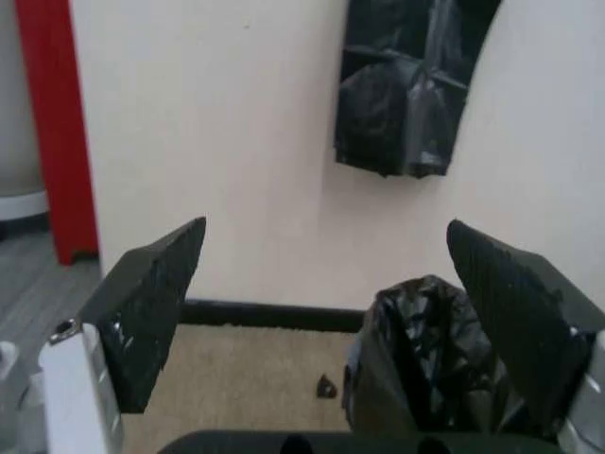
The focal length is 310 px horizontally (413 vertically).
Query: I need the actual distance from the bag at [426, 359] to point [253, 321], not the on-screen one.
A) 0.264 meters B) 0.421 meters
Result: B
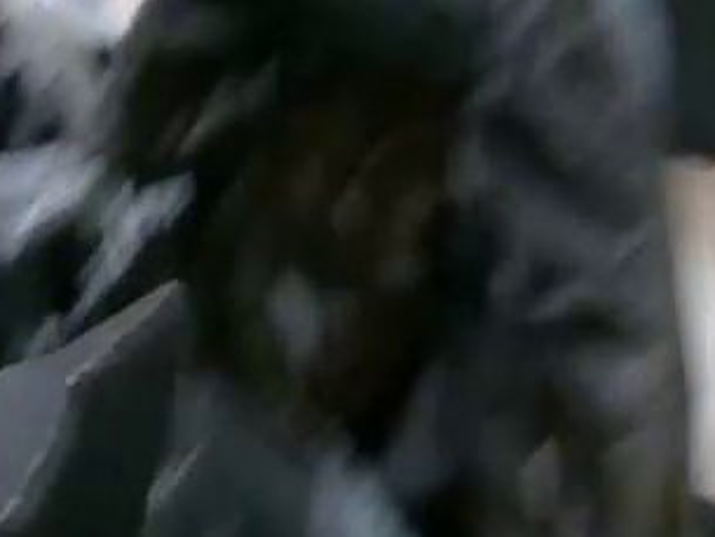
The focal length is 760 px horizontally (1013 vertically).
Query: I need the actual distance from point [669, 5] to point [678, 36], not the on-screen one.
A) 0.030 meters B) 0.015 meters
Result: B
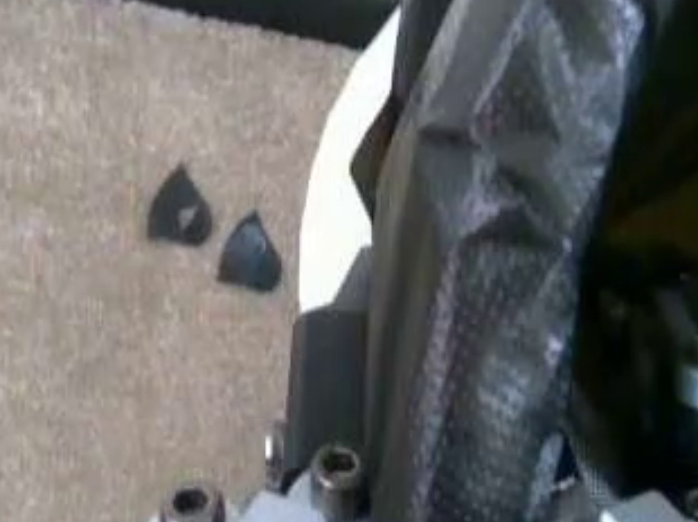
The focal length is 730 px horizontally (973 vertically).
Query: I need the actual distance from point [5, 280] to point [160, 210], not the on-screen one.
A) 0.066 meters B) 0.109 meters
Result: B
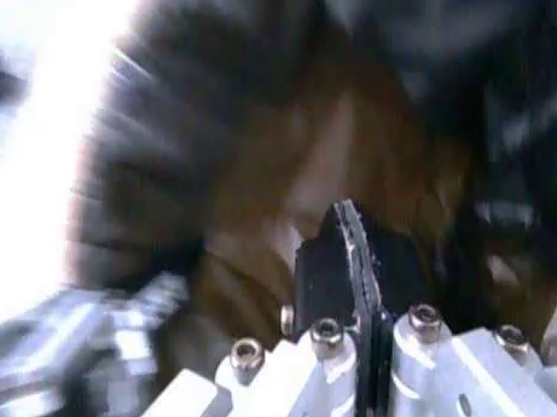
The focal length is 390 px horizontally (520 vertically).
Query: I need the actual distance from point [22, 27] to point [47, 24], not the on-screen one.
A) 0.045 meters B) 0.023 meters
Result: A
